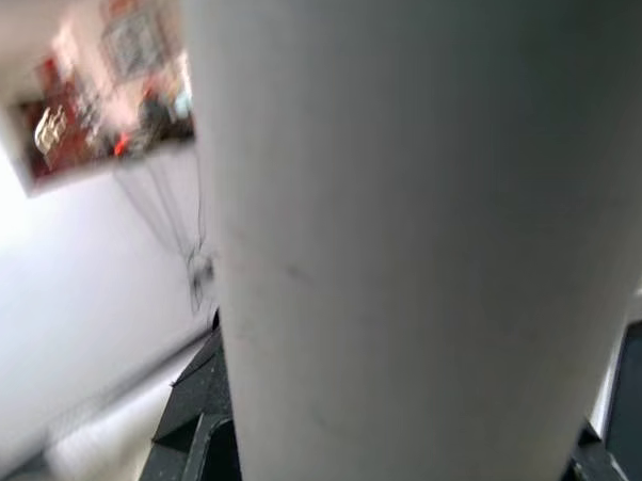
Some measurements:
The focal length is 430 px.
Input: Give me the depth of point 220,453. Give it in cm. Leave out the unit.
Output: 6.6
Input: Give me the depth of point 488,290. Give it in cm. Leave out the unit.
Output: 4.9
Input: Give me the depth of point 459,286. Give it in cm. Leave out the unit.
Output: 4.9
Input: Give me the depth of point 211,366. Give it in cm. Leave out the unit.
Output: 7.7
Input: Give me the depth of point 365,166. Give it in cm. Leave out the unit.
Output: 4.5
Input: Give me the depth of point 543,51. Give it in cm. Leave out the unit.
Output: 4.3
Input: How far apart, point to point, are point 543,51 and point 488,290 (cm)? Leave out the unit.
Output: 2.5
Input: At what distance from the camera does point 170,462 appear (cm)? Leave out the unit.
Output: 6.6
